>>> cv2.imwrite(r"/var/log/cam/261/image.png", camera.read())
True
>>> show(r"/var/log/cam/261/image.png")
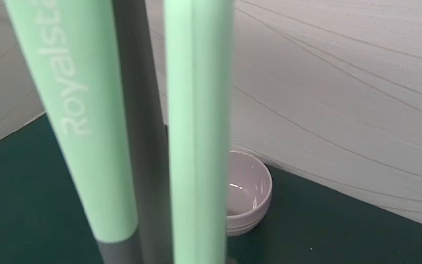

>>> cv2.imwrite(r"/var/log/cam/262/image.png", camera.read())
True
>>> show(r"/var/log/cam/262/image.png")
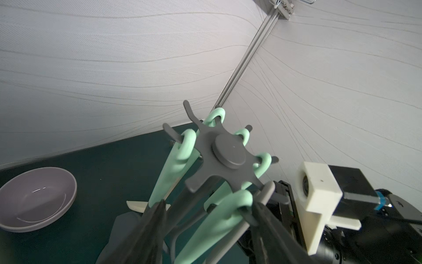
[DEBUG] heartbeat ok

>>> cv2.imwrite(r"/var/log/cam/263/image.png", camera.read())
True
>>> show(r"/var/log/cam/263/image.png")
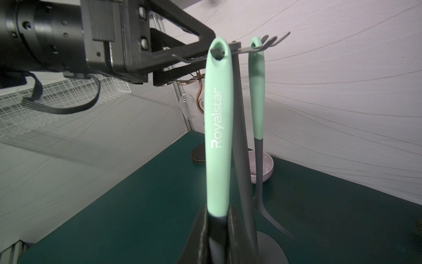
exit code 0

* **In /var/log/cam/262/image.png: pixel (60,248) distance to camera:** 11.8 inches
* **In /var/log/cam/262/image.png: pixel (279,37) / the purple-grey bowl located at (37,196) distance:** 33.0 inches
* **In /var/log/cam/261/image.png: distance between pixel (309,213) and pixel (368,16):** 10.2 inches
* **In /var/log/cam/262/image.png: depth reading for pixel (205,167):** 3.9 inches
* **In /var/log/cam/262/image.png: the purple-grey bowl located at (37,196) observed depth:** 12.5 inches
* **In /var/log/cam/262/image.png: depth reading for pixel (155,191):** 4.8 inches
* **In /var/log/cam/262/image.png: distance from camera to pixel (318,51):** 19.9 inches
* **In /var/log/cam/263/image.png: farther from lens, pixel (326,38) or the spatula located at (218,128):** Pixel (326,38)
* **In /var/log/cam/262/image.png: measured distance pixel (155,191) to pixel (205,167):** 2.0 inches
